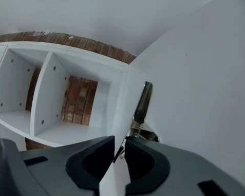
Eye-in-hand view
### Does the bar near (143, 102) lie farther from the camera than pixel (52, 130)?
No.

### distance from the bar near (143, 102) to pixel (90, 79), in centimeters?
About 34.8 centimeters.

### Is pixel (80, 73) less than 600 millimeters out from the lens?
Yes.

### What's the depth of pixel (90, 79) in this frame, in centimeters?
About 38.9 centimeters.

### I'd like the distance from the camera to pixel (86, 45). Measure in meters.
About 0.478 meters.

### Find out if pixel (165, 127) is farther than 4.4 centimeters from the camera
Yes.

